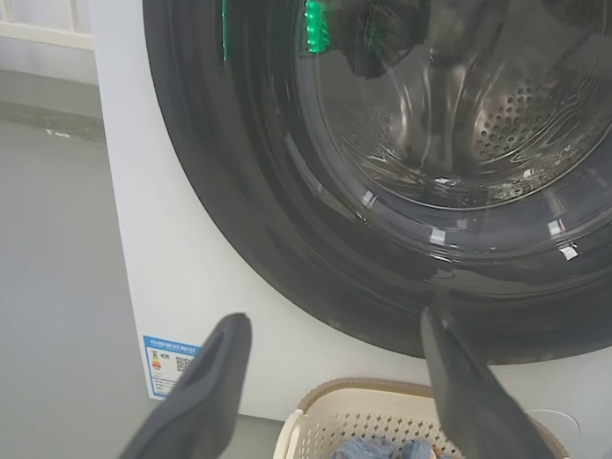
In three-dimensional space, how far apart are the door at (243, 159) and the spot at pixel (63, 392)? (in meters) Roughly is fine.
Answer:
about 0.44 meters
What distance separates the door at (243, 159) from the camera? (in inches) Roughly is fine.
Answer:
about 13 inches
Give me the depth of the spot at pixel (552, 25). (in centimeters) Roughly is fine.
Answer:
about 30 centimeters
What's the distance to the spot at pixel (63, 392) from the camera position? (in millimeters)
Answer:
about 567 millimeters
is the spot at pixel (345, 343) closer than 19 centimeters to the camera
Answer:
no
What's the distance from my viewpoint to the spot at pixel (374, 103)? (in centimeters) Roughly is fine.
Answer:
about 35 centimeters
